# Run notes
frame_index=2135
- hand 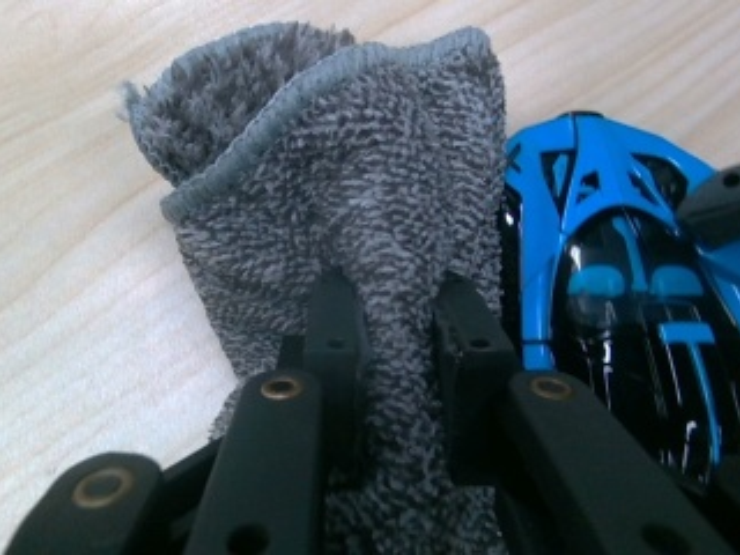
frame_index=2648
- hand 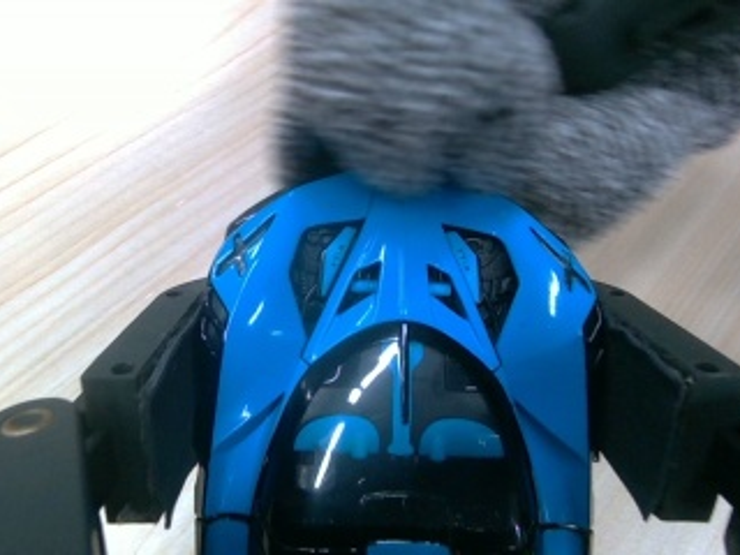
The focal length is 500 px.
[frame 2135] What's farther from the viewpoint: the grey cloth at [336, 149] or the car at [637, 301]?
the car
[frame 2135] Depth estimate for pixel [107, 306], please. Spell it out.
five inches
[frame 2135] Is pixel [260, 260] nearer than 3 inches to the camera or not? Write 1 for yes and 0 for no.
0
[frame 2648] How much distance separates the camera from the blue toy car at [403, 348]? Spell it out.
three inches
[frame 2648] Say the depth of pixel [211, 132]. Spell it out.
eight inches
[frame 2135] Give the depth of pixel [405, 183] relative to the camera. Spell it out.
three inches
